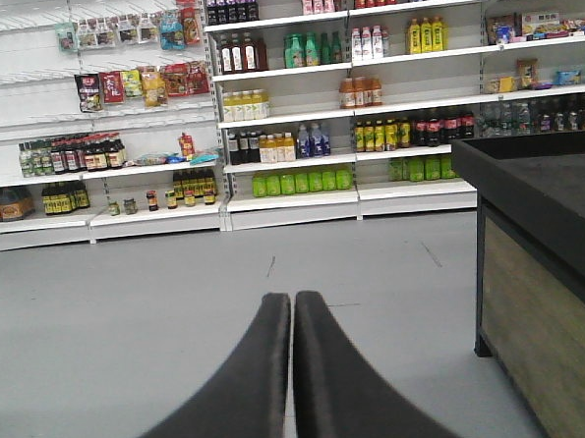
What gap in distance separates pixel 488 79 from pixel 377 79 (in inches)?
29.48

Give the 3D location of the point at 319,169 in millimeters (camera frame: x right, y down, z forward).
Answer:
(179, -338, 3302)

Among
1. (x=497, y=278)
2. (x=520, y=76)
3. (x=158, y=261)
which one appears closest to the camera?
(x=497, y=278)

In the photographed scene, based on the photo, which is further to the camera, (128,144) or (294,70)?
(128,144)

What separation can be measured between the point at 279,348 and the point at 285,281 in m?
2.291

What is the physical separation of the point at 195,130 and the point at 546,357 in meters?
2.768

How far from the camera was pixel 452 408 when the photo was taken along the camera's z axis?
4.719 feet

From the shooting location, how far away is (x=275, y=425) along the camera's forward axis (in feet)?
0.215

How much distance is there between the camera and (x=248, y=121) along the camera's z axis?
307.0 centimetres

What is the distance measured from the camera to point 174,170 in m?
3.379

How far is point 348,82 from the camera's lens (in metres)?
3.112

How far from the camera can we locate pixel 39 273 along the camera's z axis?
9.176ft

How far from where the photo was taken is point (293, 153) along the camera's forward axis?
3135mm

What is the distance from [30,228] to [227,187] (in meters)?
1.321

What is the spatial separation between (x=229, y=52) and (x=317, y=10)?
593mm

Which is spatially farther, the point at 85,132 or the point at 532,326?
the point at 85,132

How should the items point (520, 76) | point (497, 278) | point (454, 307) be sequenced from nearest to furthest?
point (497, 278), point (454, 307), point (520, 76)

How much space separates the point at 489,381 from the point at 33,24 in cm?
336.9

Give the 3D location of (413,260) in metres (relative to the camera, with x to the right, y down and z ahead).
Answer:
(0.606, 0.211, 2.455)

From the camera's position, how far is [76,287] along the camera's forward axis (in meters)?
2.561

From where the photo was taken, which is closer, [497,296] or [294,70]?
[497,296]

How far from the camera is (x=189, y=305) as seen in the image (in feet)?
7.291

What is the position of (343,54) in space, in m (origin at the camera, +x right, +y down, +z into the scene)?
(0.335, -1.087, 3.188)
